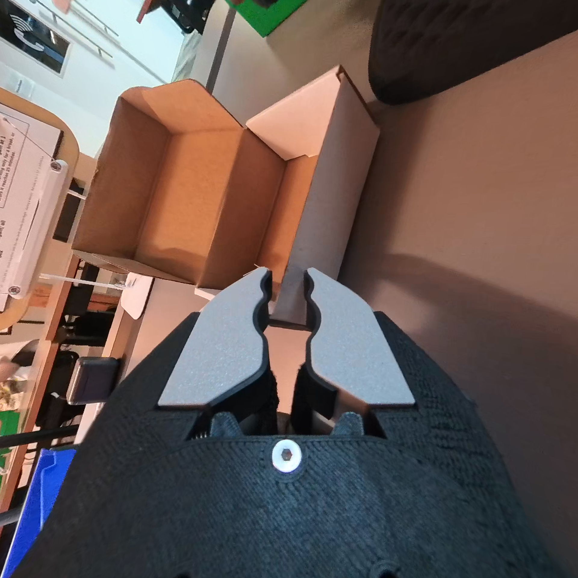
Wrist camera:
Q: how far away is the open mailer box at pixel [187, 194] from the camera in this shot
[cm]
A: It's about 23.3 centimeters away.
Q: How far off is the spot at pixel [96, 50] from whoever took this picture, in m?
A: Around 3.355 meters.
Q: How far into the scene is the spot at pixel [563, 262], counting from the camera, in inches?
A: Its depth is about 4.1 inches.
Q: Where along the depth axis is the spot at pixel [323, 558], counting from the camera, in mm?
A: Looks like 38 millimeters.
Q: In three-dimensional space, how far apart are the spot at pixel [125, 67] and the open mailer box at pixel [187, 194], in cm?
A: Roughly 521.3 centimeters in a straight line.
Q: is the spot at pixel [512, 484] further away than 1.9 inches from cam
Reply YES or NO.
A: YES.
